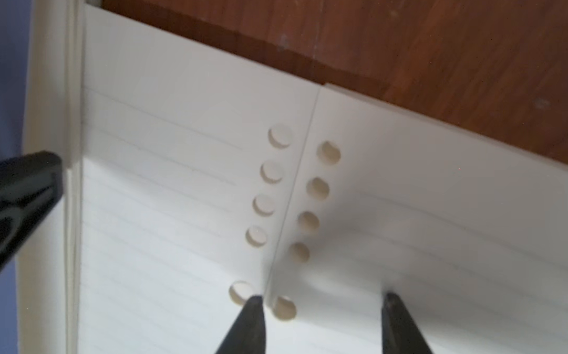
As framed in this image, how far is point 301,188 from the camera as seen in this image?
0.307 ft

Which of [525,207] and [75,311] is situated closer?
[525,207]

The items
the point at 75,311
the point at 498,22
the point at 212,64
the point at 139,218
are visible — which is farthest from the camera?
the point at 75,311

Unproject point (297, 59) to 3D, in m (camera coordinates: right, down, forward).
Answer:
(0.003, -0.026, 0.081)

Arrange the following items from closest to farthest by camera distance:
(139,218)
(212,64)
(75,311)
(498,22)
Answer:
(498,22) < (212,64) < (139,218) < (75,311)

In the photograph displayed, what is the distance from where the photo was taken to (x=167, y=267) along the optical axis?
12.0 cm

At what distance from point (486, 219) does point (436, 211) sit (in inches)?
0.46

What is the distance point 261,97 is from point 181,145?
0.089ft

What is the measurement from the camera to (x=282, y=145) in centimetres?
9.0

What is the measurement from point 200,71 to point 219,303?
2.68 inches

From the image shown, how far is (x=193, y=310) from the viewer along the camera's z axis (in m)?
0.126

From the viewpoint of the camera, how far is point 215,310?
123 millimetres

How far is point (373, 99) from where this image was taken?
0.079 m

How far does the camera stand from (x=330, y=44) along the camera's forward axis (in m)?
0.077

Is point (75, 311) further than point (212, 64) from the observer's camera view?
Yes

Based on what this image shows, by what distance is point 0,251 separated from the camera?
105 mm

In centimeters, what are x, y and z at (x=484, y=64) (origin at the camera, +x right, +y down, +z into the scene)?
(4.3, -2.2, 6.8)

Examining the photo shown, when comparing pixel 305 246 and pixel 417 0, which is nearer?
pixel 417 0

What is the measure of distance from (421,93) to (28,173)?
99 mm

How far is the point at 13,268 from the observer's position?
0.472ft

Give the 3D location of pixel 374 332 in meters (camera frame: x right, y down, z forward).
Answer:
(0.027, 0.041, 0.106)

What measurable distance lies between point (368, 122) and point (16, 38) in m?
0.098

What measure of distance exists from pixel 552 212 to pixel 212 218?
0.287 ft
